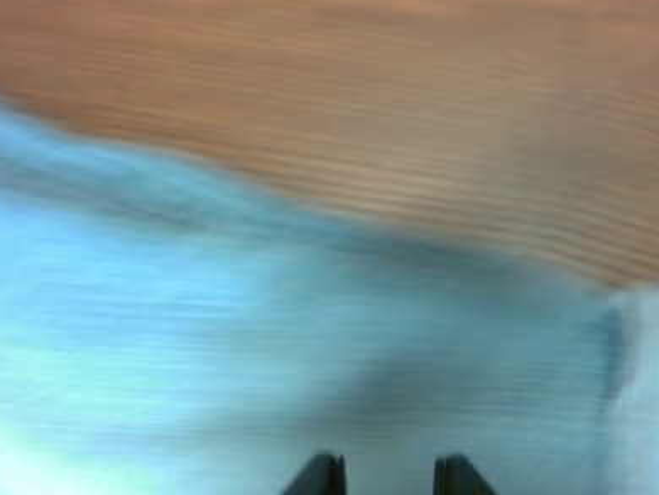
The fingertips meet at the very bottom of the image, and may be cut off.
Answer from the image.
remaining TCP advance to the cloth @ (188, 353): 90 mm
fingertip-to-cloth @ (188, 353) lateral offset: left 69 mm
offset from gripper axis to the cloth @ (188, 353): left 69 mm; down 30 mm
